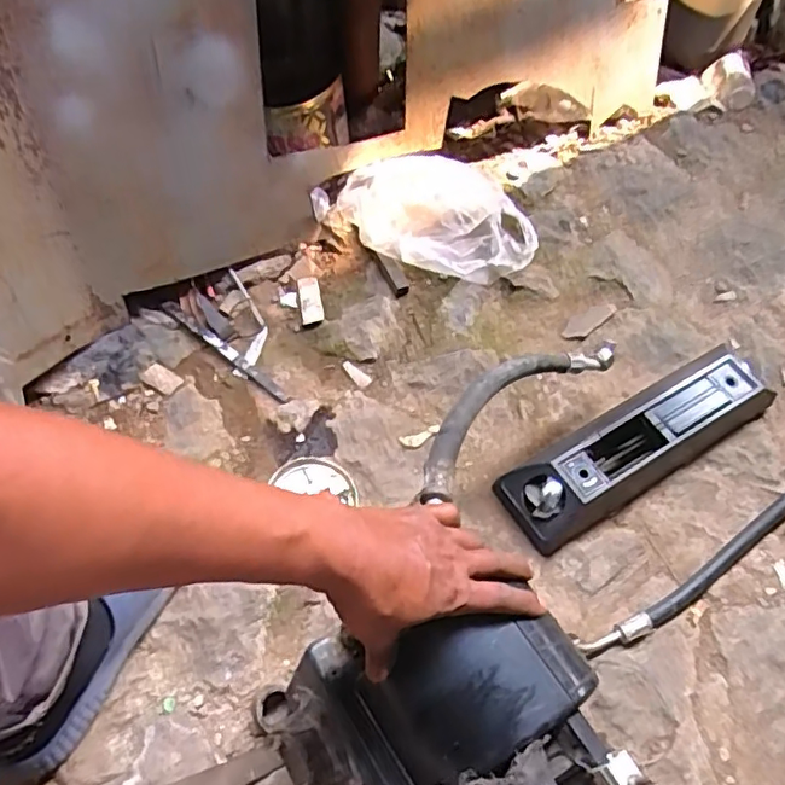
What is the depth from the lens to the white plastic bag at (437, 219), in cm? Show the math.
Edge pixels: (310, 193), (531, 263)
Actual span across the line of sight ≈ 33.7 cm
Span in the image = √((531 - 310)² + (263 - 193)²) = 232 px
Focal length ≈ 680 px
Distance = focal length × actual span / span in the image = 680 × 33.7 / 232 = 98.8 cm
